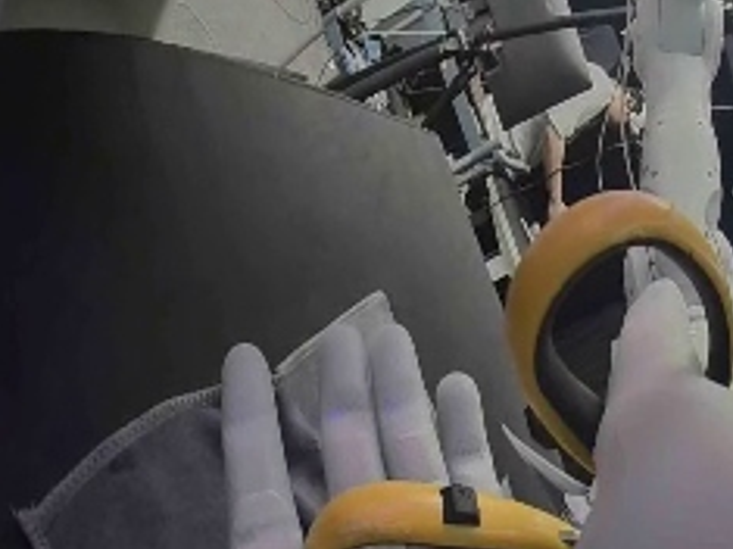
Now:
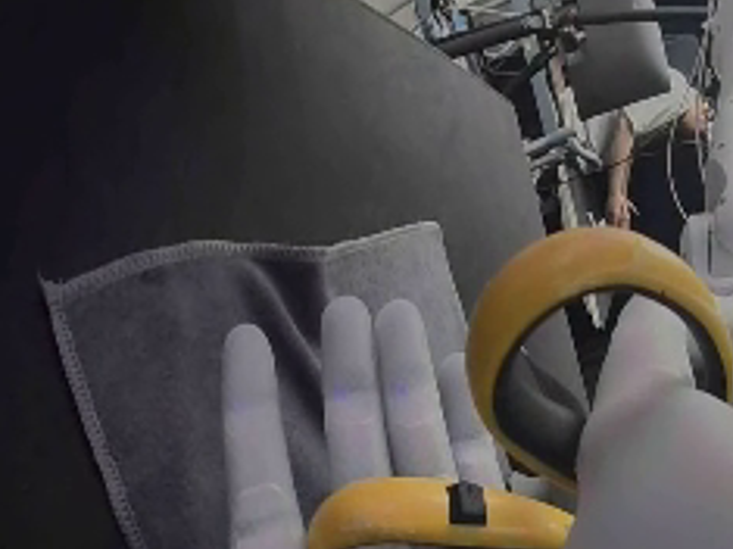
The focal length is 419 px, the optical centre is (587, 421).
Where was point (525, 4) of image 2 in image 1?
[438, 21]
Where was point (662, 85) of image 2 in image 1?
[584, 83]
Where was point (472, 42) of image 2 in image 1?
[391, 74]
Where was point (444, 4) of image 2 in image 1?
[356, 33]
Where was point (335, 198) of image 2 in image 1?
[281, 303]
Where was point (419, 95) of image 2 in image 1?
[347, 159]
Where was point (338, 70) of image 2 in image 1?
[264, 160]
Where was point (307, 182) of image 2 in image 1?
[251, 296]
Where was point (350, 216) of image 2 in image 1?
[299, 317]
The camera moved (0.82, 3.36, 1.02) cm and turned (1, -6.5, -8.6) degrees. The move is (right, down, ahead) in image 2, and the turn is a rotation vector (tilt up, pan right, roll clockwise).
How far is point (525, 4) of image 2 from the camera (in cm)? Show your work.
Same point in image 1: (438, 21)
Lens distortion: too large to triangulate
Estimated depth ~ 113.1 cm
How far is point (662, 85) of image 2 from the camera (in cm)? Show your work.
Same point in image 1: (584, 83)
Lens distortion: too large to triangulate
Estimated depth ~ 119.2 cm
